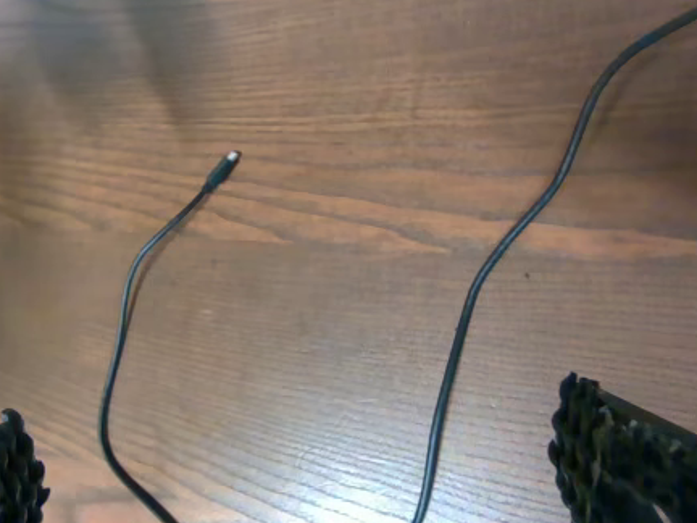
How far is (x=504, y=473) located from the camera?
28.4 cm

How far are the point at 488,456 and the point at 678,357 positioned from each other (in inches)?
4.02

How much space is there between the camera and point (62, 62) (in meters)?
0.46

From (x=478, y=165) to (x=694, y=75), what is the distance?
0.11 metres

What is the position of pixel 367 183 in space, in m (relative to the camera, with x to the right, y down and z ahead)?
(0.011, -0.050, 0.338)

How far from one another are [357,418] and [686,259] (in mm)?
188

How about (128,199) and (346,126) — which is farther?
(128,199)

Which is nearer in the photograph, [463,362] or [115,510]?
[463,362]

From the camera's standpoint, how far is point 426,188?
0.32 metres

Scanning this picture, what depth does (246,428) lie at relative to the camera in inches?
13.20

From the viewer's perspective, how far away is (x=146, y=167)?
0.40 m

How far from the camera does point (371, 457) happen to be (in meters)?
0.31

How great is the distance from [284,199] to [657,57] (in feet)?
0.73

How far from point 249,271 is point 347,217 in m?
0.08

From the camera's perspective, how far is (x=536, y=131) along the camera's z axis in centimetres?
31.0

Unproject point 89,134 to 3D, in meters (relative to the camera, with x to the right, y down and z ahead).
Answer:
(-0.225, -0.111, 0.429)

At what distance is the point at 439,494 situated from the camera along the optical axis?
292mm

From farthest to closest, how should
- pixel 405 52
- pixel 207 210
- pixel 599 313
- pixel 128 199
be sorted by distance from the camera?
pixel 128 199, pixel 207 210, pixel 405 52, pixel 599 313

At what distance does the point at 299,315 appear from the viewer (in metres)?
0.34

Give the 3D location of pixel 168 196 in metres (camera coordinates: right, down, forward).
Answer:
(-0.138, -0.050, 0.388)

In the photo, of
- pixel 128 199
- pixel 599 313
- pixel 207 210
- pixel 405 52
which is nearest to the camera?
pixel 599 313

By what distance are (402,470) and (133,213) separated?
271 mm

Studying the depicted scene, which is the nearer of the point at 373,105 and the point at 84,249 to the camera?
the point at 373,105
